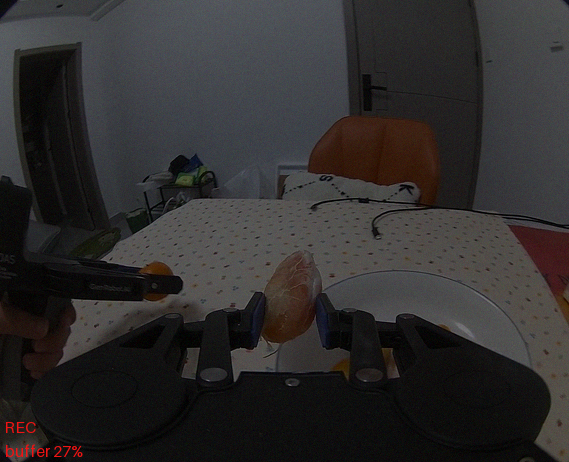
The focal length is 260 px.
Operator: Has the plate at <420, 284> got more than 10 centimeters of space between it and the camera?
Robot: yes
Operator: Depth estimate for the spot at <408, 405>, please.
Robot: 4.3 centimeters
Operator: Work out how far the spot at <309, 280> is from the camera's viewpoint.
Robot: 14.0 centimeters
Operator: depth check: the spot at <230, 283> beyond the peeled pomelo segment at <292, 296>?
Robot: yes
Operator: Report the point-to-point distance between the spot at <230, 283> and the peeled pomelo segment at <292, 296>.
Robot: 20.5 centimeters
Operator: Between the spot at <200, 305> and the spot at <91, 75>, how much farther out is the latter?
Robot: 142.8 centimeters
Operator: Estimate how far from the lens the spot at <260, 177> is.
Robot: 167.7 centimeters
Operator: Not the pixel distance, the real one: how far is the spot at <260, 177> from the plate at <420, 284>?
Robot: 153.3 centimeters
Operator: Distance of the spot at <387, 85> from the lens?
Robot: 136.8 centimeters
